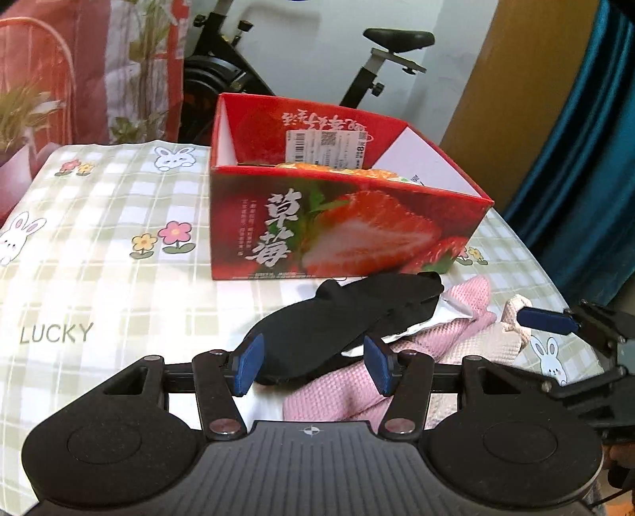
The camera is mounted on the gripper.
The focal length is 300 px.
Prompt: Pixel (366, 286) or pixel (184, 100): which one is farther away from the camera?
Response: Pixel (184, 100)

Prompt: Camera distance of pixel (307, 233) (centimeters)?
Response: 27 cm

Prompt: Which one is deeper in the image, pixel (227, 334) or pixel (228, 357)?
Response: Pixel (227, 334)

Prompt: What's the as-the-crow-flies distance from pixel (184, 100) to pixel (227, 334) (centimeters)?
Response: 106 cm

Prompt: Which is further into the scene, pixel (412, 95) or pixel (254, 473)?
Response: Pixel (412, 95)

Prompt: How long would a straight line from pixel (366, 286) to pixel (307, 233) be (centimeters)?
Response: 8 cm

